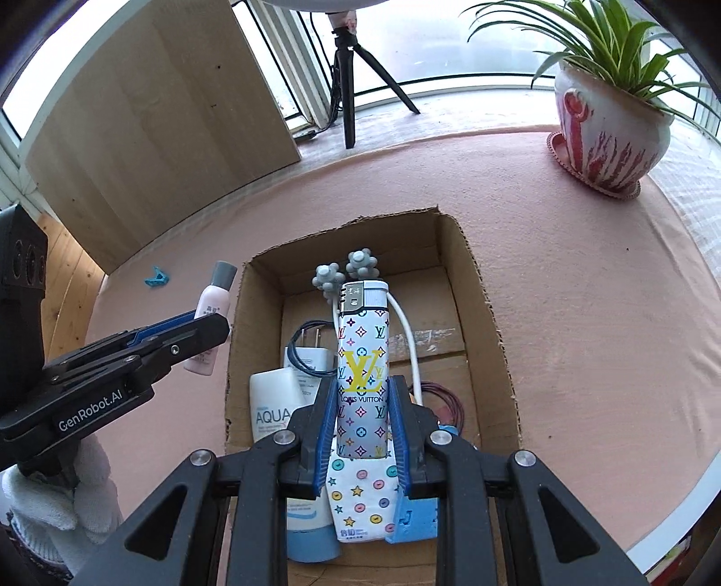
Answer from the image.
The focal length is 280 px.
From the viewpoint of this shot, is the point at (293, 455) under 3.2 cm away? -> No
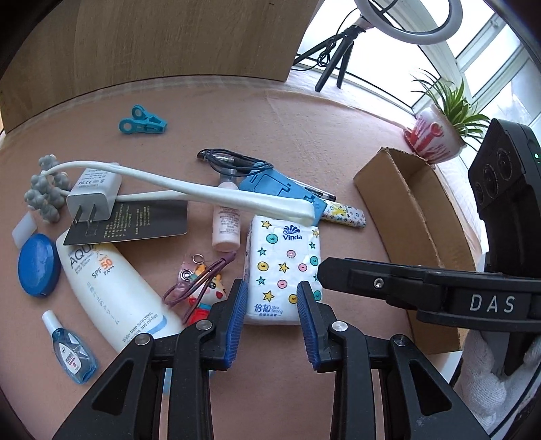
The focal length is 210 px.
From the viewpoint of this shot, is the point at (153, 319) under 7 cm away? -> No
